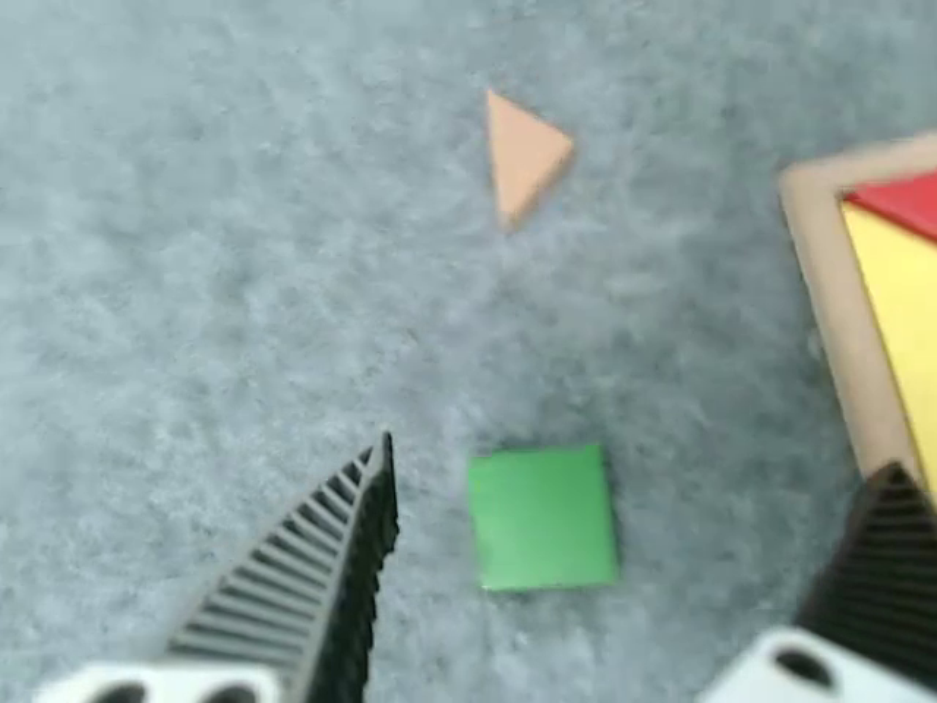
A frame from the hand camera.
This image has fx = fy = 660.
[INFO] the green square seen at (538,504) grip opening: 3.4 cm
